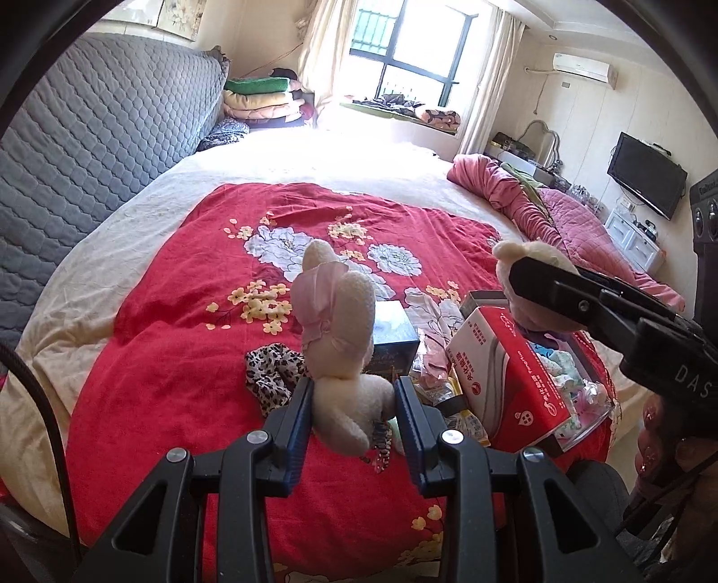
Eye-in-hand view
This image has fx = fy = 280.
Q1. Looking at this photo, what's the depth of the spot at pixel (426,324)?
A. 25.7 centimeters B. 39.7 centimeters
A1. B.

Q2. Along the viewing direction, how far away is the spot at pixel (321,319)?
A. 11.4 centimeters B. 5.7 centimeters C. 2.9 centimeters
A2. A.

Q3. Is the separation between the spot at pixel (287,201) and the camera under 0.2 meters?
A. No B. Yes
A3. A.

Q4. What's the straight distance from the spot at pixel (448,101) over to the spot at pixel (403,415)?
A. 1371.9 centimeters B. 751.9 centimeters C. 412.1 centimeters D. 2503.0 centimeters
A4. C.

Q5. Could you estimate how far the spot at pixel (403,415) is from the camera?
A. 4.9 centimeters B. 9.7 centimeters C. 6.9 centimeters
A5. B.

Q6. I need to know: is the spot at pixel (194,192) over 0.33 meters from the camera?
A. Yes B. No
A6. A.

